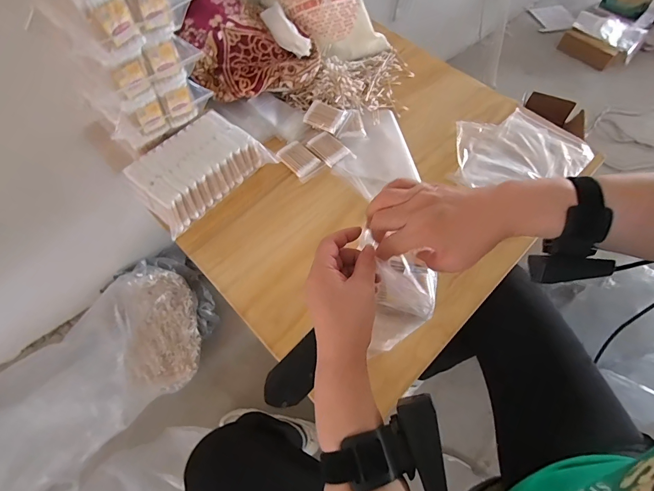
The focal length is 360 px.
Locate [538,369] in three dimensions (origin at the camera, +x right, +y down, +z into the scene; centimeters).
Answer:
(33.5, 19.6, 56.6)

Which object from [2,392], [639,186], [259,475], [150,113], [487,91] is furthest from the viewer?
[487,91]

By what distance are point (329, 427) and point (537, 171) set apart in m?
0.672

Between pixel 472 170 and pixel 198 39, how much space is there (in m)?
0.588

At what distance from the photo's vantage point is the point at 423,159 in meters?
0.720

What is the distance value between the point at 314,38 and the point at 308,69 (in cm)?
9.4

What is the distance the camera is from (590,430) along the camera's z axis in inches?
19.71

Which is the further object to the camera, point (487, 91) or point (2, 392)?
point (487, 91)

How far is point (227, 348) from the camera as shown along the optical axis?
104.6 cm

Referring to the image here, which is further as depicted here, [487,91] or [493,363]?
[487,91]

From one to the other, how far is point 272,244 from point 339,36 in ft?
1.734

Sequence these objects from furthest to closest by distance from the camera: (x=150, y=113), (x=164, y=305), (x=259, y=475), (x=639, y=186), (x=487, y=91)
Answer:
(x=164, y=305) → (x=487, y=91) → (x=150, y=113) → (x=259, y=475) → (x=639, y=186)

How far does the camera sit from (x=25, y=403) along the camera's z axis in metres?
0.719

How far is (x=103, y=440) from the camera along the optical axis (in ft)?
2.523

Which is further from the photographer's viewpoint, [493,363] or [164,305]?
[164,305]

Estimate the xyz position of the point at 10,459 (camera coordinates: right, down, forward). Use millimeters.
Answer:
(-616, 417, 696)

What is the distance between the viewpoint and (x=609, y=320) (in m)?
0.856

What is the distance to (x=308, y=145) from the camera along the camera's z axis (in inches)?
28.31

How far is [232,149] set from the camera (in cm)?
62.3

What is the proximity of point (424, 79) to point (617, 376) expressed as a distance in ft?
2.762

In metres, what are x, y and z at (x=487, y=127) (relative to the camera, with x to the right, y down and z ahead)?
(0.348, -0.256, 0.776)

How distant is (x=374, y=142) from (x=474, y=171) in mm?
209

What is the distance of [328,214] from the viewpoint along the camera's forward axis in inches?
25.68
